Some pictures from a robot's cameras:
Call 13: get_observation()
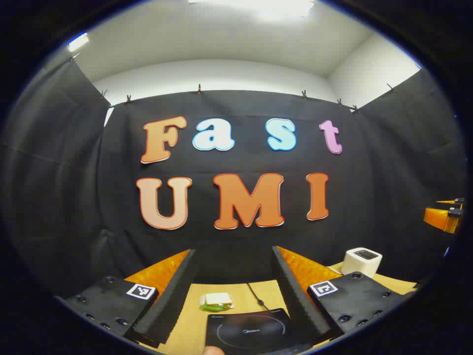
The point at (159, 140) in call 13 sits 806mm from the camera.
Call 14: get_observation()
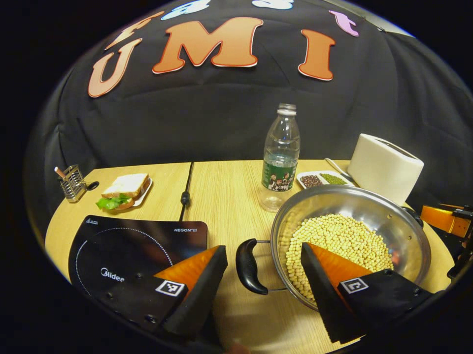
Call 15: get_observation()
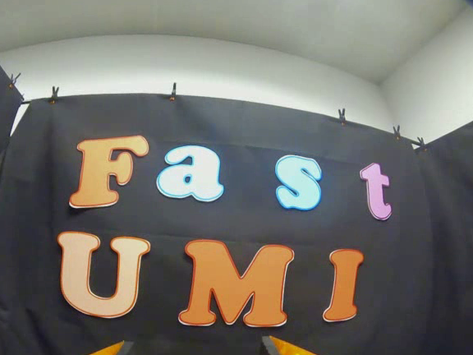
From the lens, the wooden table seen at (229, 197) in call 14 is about 348mm away.
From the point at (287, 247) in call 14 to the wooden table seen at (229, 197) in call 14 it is 185mm.
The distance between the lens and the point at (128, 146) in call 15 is 899mm.
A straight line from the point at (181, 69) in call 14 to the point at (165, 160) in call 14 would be 378mm long.
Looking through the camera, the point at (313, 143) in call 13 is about 857mm away.
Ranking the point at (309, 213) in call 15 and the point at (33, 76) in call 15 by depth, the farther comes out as the point at (33, 76) in call 15.
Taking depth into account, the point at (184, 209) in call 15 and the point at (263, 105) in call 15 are 681mm apart.
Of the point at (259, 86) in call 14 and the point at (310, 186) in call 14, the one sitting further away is the point at (259, 86) in call 14.
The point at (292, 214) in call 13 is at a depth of 743mm.
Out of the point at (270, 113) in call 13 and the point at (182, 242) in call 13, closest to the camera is the point at (182, 242) in call 13.
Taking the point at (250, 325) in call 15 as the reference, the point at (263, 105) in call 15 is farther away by 495mm.
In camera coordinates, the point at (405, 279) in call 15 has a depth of 834mm.
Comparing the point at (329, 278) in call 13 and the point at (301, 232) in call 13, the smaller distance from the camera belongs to the point at (329, 278) in call 13.
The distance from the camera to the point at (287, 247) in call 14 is 199mm.
